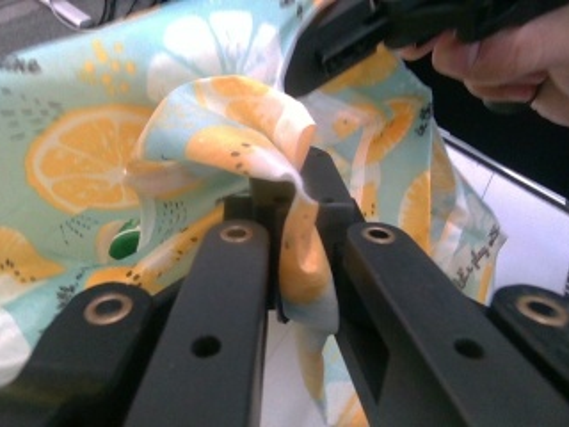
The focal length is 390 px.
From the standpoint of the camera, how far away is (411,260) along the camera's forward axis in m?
0.074

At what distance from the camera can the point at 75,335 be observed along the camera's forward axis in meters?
0.053

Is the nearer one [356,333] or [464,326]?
[464,326]

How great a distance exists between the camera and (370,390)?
7.2 cm

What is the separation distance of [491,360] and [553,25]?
13.7 centimetres

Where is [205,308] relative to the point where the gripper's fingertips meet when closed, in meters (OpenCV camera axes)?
(-0.010, 0.019, -0.049)

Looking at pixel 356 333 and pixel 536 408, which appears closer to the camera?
pixel 536 408

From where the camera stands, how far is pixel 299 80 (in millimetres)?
138

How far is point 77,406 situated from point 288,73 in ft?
0.394

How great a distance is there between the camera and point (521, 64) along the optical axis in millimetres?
143

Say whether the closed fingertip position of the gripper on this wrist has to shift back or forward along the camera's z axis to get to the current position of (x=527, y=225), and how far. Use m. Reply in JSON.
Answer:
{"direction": "forward", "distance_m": 0.323}

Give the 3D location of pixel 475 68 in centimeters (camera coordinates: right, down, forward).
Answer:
(7.0, -5.4, 14.7)

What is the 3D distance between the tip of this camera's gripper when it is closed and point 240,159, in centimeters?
2.8

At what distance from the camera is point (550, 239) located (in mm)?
427

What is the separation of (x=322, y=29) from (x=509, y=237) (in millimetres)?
369

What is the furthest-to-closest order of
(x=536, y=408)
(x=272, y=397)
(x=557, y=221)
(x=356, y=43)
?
(x=557, y=221) > (x=272, y=397) > (x=356, y=43) > (x=536, y=408)

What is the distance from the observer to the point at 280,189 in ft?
0.279

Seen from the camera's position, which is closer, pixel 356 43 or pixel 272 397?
pixel 356 43

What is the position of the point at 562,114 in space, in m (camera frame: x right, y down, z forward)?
(0.131, -0.047, 0.189)

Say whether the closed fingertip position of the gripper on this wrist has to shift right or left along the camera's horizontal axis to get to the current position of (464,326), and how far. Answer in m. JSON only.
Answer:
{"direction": "right", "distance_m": 0.028}

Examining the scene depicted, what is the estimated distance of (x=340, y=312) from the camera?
0.084 m

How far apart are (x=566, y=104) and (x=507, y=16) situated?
0.081 m

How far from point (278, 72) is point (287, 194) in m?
0.068

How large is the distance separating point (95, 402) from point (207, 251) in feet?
0.110

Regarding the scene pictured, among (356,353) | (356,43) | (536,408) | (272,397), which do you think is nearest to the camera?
(536,408)

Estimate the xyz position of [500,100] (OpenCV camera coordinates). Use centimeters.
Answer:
(10.4, -5.5, 19.3)

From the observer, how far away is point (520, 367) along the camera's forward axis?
1.95 inches
